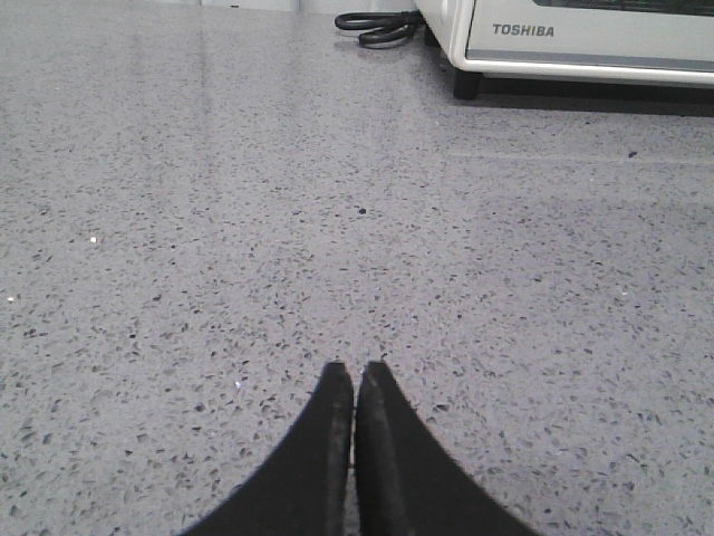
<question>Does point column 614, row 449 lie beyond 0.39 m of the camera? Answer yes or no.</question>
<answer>No.</answer>
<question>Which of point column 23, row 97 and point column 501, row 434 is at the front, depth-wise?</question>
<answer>Point column 501, row 434 is closer to the camera.</answer>
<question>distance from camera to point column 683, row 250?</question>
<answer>The depth is 0.249 m.</answer>
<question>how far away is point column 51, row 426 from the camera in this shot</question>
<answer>0.156 m, roughly.</answer>
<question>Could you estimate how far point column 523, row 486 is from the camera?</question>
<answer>It's 0.150 m away.</answer>
